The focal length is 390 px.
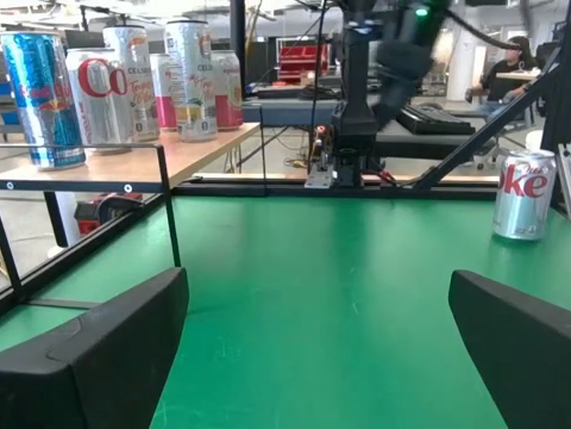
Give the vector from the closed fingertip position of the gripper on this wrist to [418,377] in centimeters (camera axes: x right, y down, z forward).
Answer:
(9.8, 11.2, 20.1)

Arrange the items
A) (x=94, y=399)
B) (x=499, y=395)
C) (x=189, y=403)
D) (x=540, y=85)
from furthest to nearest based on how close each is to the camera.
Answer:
(x=540, y=85), (x=189, y=403), (x=499, y=395), (x=94, y=399)

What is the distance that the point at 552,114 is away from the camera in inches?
25.25

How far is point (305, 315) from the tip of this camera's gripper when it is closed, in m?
0.300

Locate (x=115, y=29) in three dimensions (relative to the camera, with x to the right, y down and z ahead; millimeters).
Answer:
(-216, -236, 489)

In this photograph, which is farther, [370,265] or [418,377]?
[370,265]

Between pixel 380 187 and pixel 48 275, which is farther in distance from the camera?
pixel 380 187

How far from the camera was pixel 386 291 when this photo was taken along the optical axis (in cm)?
43.3

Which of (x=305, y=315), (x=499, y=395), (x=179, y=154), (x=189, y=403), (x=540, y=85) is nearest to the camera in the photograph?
(x=499, y=395)

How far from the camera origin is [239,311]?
0.406 metres

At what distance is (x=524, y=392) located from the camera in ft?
0.259

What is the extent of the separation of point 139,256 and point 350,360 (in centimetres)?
33.7

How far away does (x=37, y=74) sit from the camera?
1.226 feet

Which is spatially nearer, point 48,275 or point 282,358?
point 282,358

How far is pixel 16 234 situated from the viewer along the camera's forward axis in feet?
8.624

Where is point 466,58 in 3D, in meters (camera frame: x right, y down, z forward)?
(1.567, -1.340, 3.317)

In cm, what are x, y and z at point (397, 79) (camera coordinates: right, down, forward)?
(12.5, -15.0, 43.0)

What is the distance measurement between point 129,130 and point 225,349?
0.999ft

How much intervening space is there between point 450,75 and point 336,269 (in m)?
3.503

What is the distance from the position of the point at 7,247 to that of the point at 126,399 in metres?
0.432

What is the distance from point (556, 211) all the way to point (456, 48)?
3.242m

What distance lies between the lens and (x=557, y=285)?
0.432m

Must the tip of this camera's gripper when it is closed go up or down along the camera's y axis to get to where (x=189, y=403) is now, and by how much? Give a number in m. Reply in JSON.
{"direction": "down", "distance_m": 0.125}

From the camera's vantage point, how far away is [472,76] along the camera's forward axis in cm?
334.2

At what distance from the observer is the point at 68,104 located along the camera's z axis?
0.406m

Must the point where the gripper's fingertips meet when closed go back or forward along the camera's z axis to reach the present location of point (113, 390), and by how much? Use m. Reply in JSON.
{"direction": "back", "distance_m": 0.042}

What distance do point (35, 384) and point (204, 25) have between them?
52.8cm
